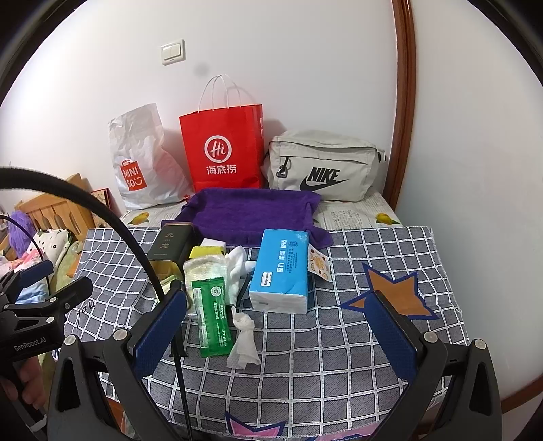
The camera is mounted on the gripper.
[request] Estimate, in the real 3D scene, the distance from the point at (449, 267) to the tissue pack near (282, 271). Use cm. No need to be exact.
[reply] 50cm
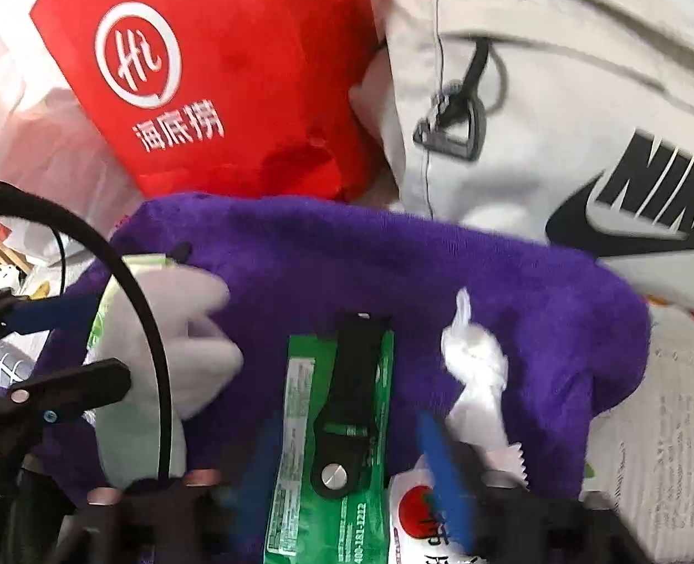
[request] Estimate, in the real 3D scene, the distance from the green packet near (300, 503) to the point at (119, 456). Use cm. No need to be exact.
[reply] 10cm
